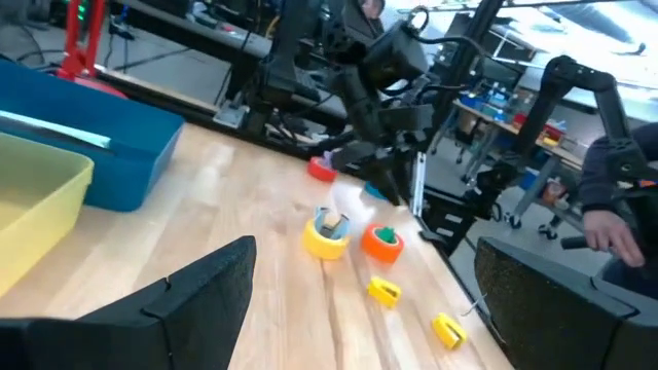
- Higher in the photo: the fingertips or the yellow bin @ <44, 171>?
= The yellow bin @ <44, 171>
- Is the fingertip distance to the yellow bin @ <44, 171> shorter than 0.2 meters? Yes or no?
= No
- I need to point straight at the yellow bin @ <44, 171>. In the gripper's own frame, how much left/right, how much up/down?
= 0.281 meters to the left, then 0.035 meters down
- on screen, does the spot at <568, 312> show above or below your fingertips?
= Below
